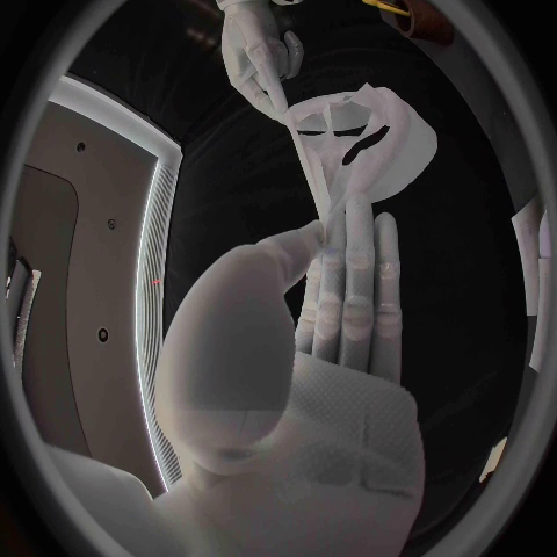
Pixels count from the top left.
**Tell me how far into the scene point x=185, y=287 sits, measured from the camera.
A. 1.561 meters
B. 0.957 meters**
B

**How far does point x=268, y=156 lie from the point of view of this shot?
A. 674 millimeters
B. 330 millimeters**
A

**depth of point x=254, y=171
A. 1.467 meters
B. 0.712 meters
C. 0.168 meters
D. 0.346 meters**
B

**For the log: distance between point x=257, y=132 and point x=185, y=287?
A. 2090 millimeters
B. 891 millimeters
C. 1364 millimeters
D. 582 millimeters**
B

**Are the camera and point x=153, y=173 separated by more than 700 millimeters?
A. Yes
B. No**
A

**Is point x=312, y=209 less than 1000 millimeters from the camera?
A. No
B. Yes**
B

